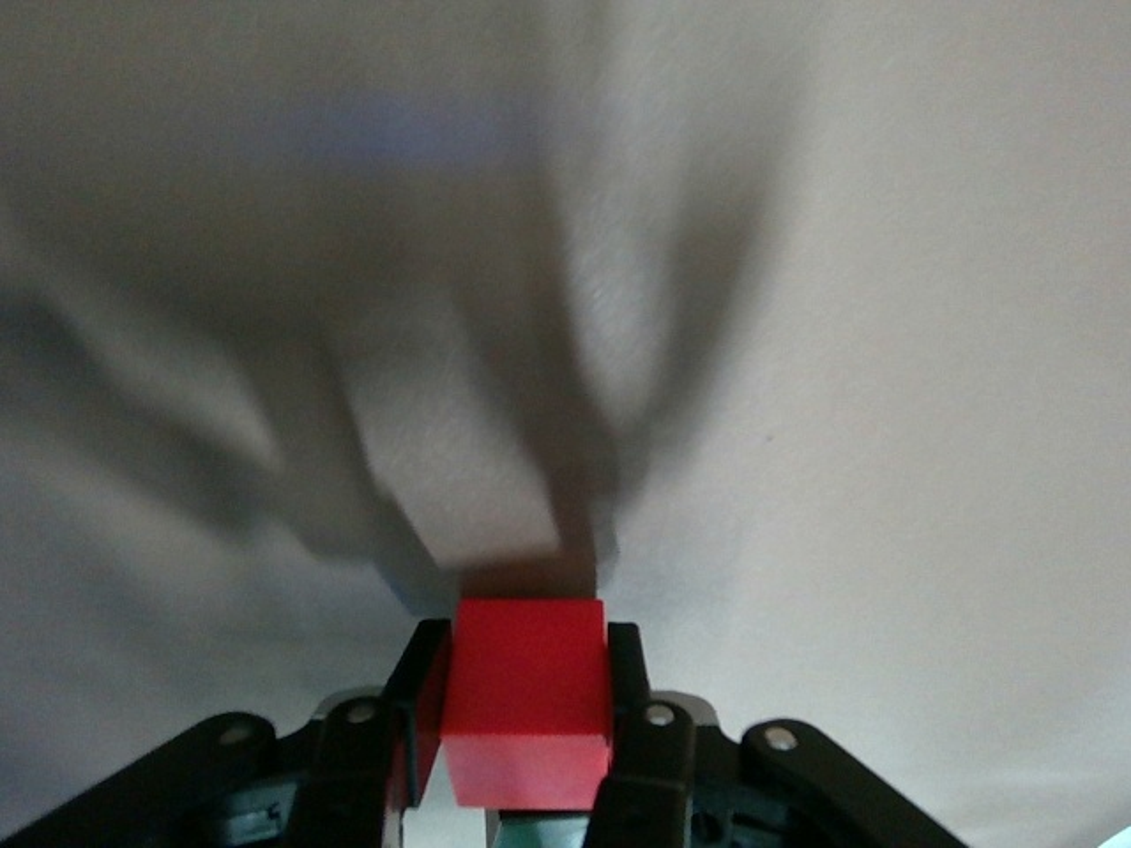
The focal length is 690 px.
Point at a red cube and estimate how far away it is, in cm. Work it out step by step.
Pixel: (525, 700)
Edges: (526, 599), (526, 808)
Apparent span = 808 - 599 = 209 px
Physical span: about 4.5 cm
Distance from the camera = focal length * physical span / apparent span = 690 * 4.5 / 209 = 14.9 cm
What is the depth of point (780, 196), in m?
0.107
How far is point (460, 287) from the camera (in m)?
0.110
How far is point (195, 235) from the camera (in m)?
0.099
